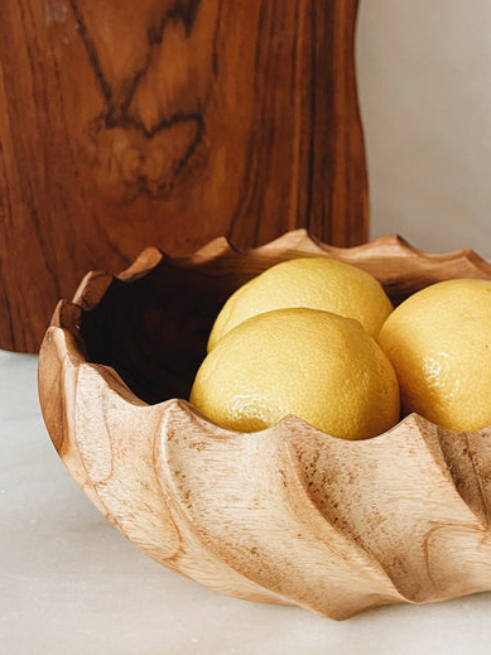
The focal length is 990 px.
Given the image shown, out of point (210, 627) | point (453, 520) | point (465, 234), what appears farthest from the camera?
point (465, 234)

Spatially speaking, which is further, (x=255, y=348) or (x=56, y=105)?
(x=56, y=105)

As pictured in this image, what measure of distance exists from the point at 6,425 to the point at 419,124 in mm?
534

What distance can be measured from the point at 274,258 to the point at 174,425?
0.90 feet

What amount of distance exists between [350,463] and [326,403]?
0.05 meters

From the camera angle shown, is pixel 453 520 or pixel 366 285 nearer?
pixel 453 520

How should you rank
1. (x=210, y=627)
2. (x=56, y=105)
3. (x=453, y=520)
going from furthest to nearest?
(x=56, y=105) → (x=210, y=627) → (x=453, y=520)

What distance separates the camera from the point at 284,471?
1.32ft

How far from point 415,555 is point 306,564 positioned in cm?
5

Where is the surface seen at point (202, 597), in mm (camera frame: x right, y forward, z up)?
(-21, 524, -138)

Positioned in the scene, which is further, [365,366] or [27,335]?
[27,335]

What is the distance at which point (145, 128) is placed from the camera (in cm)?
88

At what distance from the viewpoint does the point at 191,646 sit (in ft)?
1.59

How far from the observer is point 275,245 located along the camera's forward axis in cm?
67

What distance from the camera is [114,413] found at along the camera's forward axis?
1.45 ft

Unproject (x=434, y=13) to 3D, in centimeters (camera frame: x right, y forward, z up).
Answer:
(20, 100, 33)

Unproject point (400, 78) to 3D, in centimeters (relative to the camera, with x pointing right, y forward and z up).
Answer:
(16, 101, 26)

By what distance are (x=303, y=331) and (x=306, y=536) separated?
0.10m

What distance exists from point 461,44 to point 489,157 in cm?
13

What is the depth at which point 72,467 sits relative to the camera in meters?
0.49

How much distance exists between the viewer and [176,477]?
0.42m

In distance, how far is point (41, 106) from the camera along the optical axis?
851 millimetres

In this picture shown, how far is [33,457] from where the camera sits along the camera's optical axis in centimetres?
70
